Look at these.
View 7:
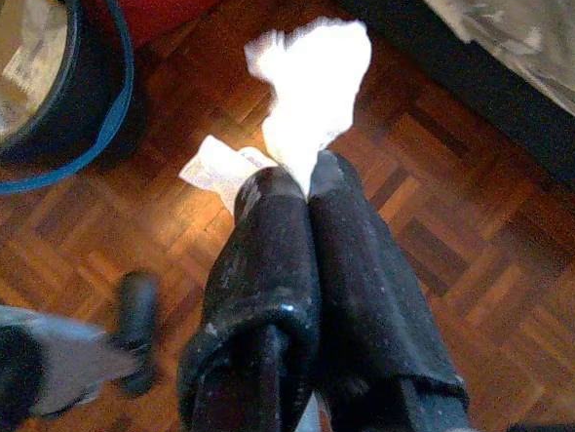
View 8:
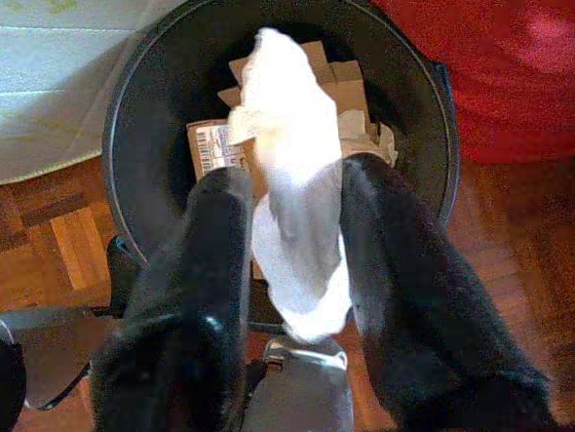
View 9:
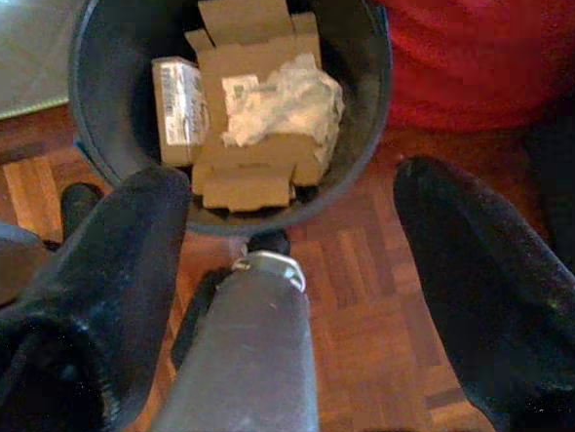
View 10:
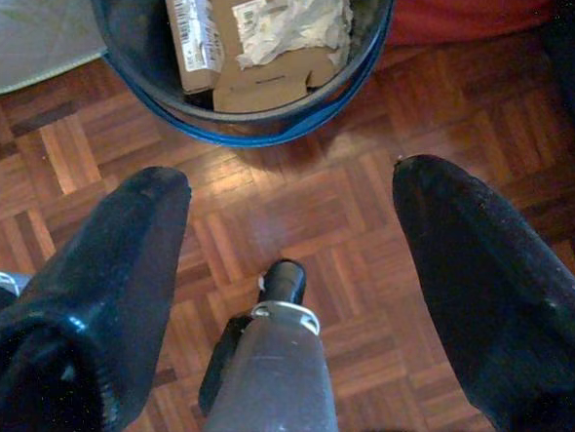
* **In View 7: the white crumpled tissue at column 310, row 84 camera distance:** 8.9 cm
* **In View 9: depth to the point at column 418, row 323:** 64.1 cm
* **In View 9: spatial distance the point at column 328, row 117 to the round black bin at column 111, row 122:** 22.9 cm
